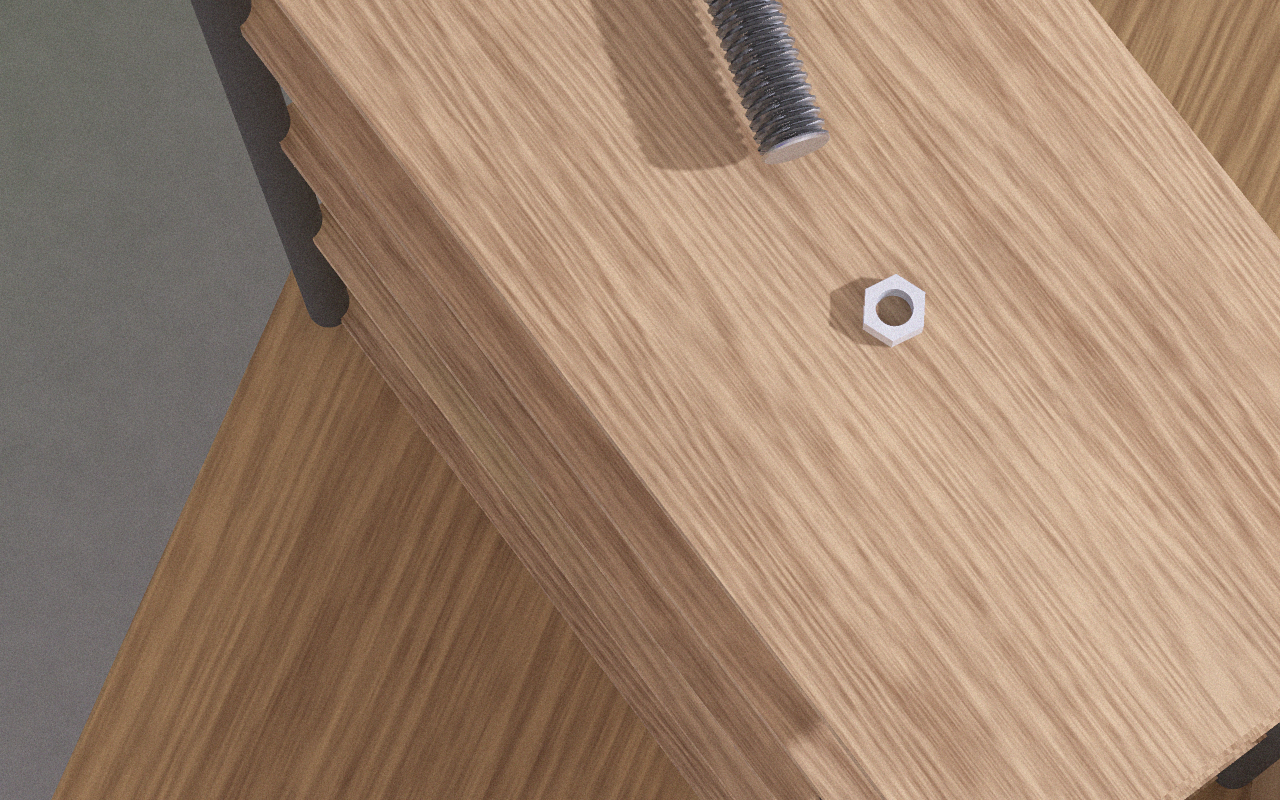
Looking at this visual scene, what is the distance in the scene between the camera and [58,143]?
8.568 feet

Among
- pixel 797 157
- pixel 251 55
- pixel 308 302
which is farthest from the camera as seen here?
pixel 308 302

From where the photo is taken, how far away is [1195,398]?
45.80 inches

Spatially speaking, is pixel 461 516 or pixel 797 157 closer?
pixel 797 157

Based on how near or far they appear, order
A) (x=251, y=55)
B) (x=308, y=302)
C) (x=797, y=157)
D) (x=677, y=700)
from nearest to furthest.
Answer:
1. (x=797, y=157)
2. (x=251, y=55)
3. (x=677, y=700)
4. (x=308, y=302)

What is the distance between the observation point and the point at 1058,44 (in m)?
1.182

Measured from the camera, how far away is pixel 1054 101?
1179 millimetres

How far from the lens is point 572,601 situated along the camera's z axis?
5.664 feet

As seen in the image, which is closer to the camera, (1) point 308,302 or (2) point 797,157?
(2) point 797,157

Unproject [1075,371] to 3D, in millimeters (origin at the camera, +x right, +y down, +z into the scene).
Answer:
(117, -8, 1165)

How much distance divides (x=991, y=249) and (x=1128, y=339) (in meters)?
0.044

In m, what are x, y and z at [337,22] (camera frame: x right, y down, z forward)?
(-0.083, -0.103, 1.185)

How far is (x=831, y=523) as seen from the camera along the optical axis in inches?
45.56

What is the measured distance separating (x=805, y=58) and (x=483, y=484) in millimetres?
578

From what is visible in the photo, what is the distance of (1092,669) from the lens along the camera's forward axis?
1.149 meters

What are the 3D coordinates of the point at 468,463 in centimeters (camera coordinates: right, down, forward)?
(-6.9, 2.5, 173.7)

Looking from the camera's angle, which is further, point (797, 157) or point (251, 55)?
point (251, 55)

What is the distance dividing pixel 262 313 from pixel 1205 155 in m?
1.464

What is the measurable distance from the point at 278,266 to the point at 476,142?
1429 mm

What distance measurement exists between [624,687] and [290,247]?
0.766 feet

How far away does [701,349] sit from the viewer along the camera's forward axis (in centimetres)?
116.7

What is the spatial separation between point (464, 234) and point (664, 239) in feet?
0.178

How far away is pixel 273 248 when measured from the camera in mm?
2598
